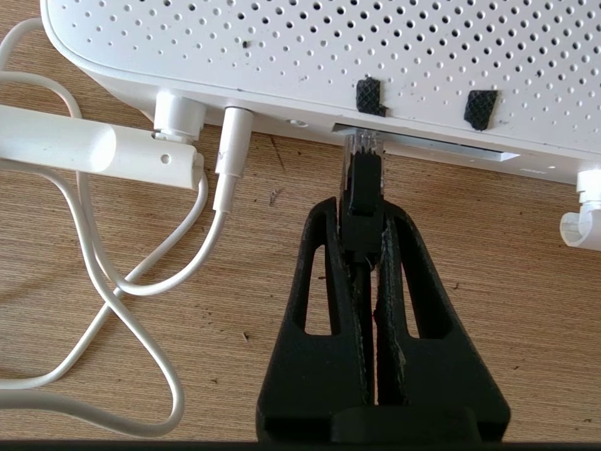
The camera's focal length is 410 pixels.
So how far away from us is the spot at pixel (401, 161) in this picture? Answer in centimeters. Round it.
Depth: 17 cm.
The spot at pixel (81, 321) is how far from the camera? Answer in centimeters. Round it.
16 cm or so.
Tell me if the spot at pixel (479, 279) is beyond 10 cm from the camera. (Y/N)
Y
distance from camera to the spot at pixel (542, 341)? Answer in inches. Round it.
It's roughly 7 in from the lens.
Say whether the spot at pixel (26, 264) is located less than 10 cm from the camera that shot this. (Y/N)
N
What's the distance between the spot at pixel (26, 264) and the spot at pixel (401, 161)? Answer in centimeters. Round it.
They're about 15 cm apart.
